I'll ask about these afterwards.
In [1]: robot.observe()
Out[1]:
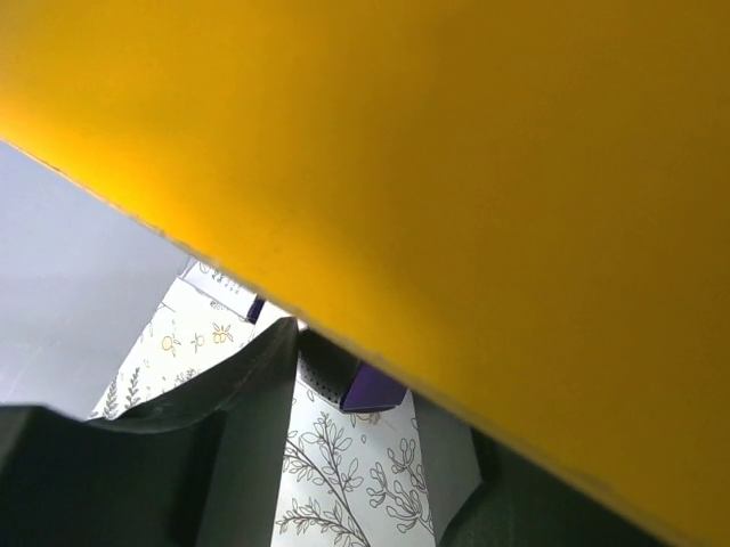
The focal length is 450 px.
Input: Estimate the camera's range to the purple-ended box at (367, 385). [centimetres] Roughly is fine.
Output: 13 centimetres
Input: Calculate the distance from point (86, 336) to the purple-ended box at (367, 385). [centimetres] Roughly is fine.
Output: 25 centimetres
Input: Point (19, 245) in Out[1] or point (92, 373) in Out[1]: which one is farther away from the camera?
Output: point (92, 373) in Out[1]
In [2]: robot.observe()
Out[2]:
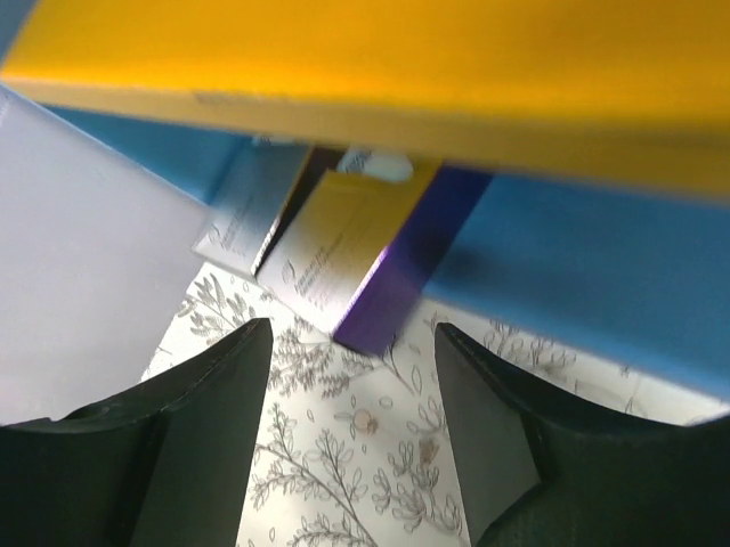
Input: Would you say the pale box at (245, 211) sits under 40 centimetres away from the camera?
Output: yes
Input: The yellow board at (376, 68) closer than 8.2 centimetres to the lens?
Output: yes
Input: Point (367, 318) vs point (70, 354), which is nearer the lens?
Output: point (367, 318)
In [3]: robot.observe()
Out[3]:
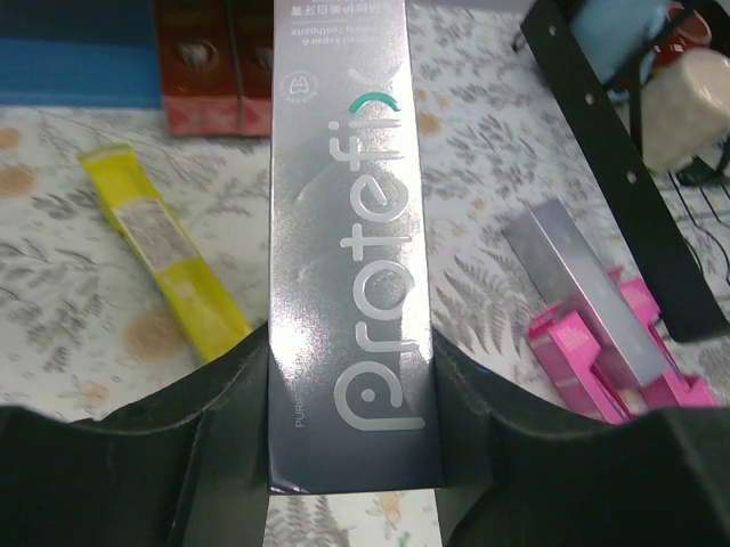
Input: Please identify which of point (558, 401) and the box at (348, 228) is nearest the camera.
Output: the box at (348, 228)
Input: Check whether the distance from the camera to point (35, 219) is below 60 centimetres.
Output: yes
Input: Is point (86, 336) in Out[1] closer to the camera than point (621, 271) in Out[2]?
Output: no
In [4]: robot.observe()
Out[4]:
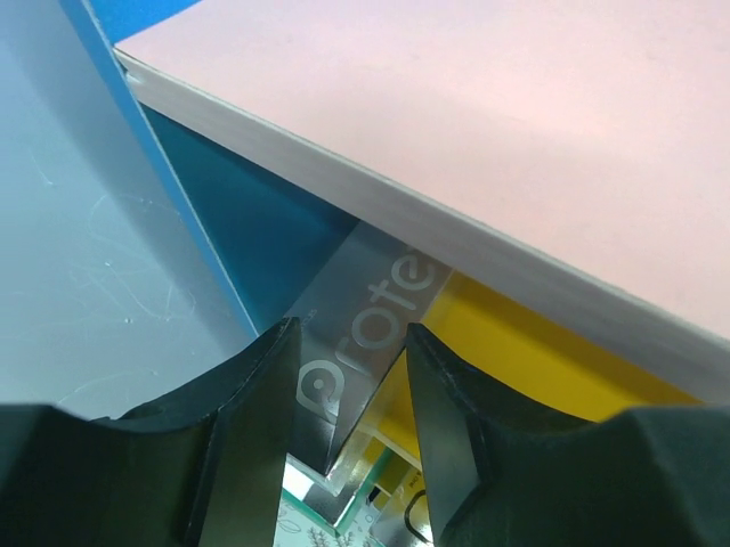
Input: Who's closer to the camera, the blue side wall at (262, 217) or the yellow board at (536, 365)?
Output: the blue side wall
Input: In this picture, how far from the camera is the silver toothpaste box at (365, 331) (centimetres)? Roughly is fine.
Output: 15 centimetres
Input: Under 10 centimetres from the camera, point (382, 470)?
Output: no
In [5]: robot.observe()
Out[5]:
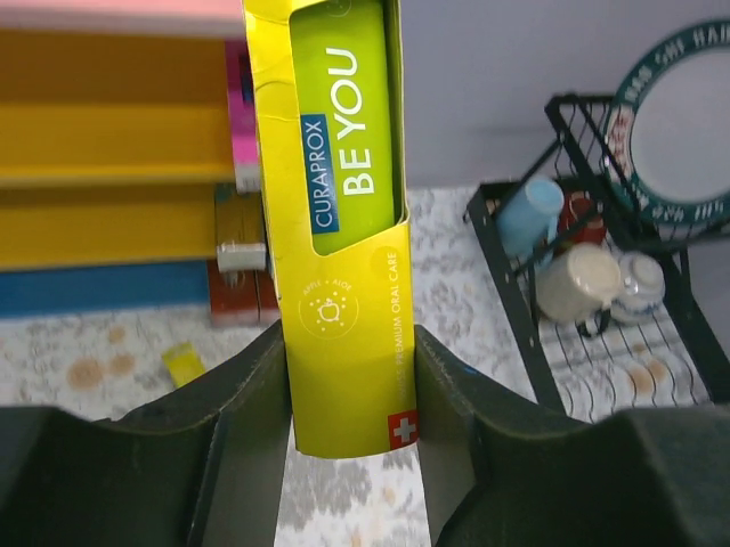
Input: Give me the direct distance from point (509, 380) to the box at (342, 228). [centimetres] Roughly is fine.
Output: 57 centimetres
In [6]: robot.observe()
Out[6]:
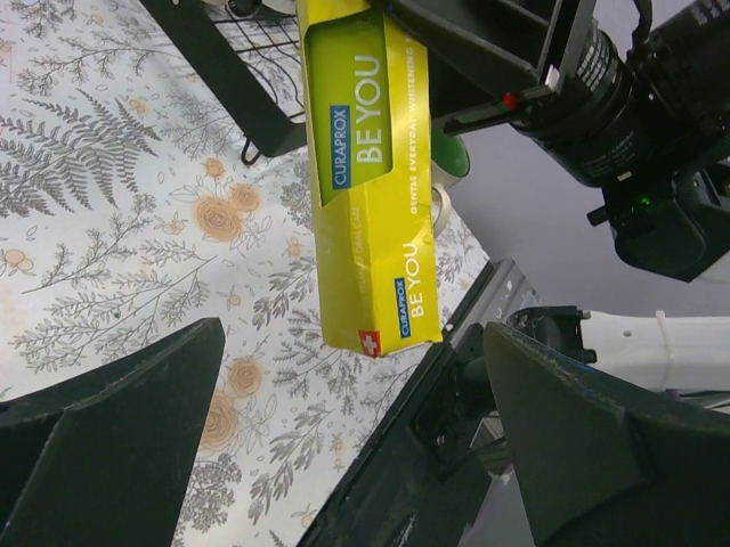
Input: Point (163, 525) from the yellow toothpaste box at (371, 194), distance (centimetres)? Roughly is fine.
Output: 12 centimetres
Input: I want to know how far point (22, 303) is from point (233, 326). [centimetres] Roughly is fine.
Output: 14 centimetres
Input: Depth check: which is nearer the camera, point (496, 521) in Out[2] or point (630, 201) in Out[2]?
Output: point (496, 521) in Out[2]
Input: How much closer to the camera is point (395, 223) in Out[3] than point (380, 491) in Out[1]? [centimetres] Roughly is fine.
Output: 5 centimetres
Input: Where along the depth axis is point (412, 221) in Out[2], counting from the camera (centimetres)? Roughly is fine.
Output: 16 centimetres
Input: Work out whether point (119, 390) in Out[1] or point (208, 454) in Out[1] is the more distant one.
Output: point (119, 390) in Out[1]
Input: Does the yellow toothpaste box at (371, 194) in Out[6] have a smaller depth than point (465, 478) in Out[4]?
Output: no
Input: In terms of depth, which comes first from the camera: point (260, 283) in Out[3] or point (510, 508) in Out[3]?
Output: point (510, 508) in Out[3]
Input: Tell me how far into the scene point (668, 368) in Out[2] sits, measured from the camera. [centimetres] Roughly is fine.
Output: 14 centimetres
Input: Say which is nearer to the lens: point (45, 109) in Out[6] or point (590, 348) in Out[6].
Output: point (45, 109) in Out[6]
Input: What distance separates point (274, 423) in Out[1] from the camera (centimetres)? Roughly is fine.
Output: 11 centimetres
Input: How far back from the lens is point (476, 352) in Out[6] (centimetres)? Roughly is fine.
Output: 54 centimetres
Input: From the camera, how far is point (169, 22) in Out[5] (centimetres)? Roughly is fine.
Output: 24 centimetres
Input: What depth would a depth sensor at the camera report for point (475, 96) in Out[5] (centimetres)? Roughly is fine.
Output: 59 centimetres
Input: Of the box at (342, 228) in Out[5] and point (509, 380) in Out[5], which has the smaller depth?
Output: the box at (342, 228) in Out[5]
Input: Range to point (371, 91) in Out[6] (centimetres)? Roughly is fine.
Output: 16 centimetres
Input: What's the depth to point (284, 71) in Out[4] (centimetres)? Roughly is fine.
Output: 8 centimetres
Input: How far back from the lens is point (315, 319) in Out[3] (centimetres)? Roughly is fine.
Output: 11 centimetres
